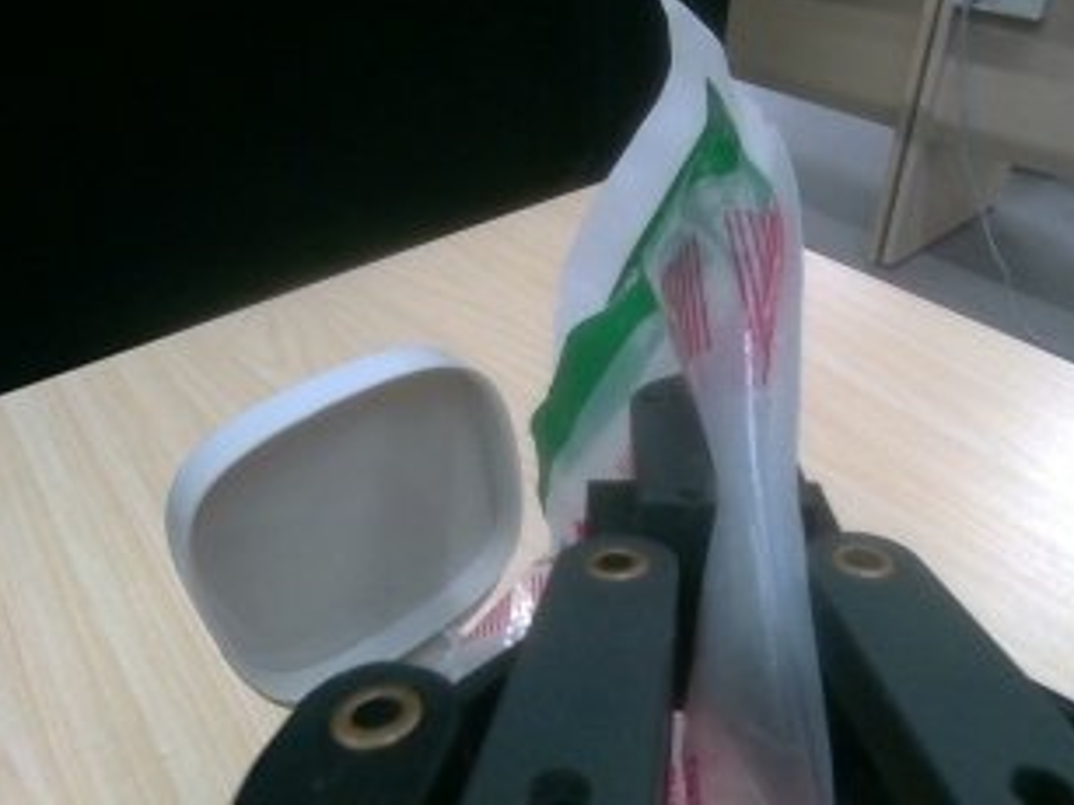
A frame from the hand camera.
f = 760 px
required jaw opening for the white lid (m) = 0.07
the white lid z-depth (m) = 0.16
